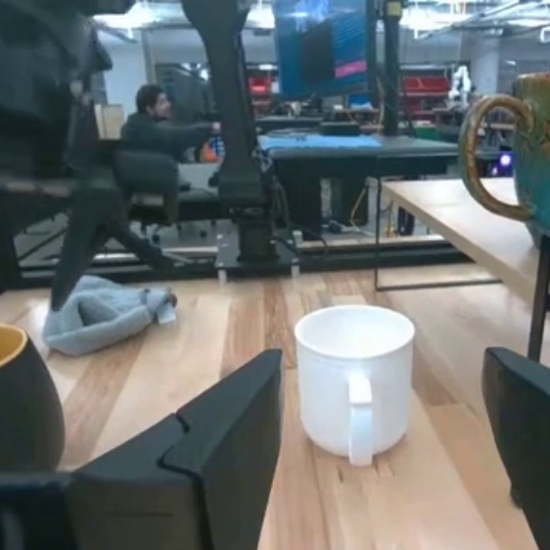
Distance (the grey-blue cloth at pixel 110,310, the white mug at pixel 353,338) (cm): 30.1
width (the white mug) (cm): 7.9
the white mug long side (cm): 12.1
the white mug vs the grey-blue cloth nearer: white mug
